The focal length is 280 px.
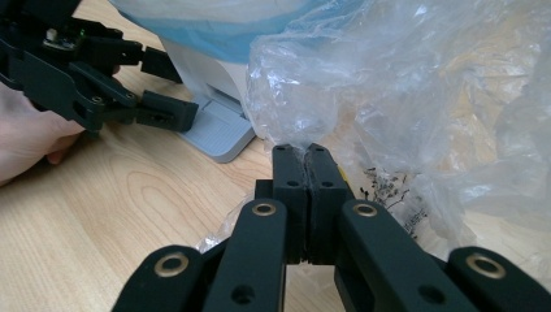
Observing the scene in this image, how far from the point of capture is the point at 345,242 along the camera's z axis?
7.6 centimetres

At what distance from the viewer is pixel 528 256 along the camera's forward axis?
0.142 meters

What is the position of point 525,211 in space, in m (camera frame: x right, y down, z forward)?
(0.134, 0.030, 0.150)

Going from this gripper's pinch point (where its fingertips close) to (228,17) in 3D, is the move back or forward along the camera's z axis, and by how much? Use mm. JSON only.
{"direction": "forward", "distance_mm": 23}

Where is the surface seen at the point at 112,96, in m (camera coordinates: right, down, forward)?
(-0.104, -0.038, 0.179)

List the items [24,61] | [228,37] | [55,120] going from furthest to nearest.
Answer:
1. [55,120]
2. [24,61]
3. [228,37]

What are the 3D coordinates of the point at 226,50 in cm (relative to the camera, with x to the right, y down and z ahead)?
(-2.6, -5.7, 15.2)

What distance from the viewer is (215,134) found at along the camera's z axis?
21.2cm

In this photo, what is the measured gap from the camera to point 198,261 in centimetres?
5.8

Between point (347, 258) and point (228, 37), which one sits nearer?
point (347, 258)

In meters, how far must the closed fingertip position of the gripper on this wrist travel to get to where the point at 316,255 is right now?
0.037

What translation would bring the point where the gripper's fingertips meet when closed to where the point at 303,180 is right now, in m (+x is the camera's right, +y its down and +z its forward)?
(0.000, 0.001, -0.025)

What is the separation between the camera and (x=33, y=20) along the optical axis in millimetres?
172

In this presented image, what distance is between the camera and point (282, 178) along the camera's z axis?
0.280ft

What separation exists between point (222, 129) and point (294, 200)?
14.3cm

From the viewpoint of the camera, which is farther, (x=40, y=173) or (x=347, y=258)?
(x=40, y=173)

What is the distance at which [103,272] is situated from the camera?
0.568 ft

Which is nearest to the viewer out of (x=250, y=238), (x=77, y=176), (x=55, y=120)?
(x=250, y=238)

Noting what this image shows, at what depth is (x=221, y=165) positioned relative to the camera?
0.686 ft

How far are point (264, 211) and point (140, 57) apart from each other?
0.785 feet

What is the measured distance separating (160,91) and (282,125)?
0.194 m

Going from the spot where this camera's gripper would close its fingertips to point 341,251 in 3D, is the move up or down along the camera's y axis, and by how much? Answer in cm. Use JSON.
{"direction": "down", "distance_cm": 2.0}

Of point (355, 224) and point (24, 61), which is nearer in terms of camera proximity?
point (355, 224)

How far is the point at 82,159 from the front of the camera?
236 millimetres

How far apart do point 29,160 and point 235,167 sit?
147mm

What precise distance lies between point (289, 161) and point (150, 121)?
0.142m

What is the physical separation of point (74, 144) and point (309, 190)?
0.249 meters
